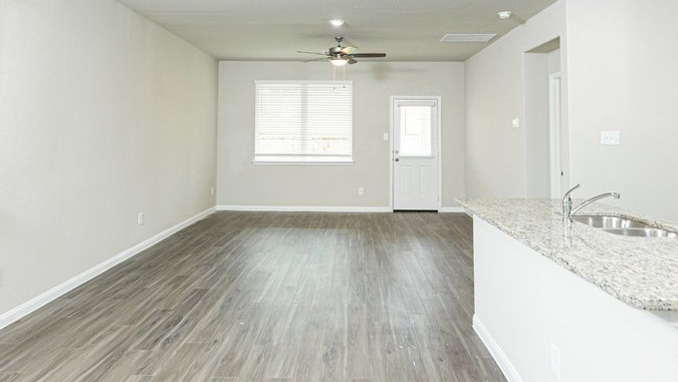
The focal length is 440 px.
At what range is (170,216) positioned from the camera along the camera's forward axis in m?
5.90

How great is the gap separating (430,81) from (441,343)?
5891 millimetres

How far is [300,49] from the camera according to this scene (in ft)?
21.7

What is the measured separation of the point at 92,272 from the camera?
4047mm

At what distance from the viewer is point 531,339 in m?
2.05

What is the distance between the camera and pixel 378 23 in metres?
5.13

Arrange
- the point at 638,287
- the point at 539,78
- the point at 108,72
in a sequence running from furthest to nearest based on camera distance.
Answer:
1. the point at 539,78
2. the point at 108,72
3. the point at 638,287

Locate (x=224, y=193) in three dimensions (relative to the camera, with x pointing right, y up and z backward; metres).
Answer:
(-2.08, -0.04, -8.00)

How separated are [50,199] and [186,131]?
303 centimetres

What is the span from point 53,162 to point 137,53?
184 cm

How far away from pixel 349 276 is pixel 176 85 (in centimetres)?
369

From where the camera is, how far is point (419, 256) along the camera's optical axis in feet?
16.0

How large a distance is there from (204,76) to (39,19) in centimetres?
387

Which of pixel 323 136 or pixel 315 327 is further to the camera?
pixel 323 136

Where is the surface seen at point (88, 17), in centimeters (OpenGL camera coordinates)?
(-223, 155, -387)

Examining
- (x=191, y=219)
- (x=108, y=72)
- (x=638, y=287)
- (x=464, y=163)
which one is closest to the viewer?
(x=638, y=287)

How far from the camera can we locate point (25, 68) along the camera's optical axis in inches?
123

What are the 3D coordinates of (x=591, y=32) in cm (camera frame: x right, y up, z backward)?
(243, 153, -415)

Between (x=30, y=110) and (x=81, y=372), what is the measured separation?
6.47 feet

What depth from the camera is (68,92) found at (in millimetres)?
3621

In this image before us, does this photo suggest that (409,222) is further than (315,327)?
Yes

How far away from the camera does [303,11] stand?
4646 mm

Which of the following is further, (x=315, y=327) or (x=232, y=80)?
(x=232, y=80)
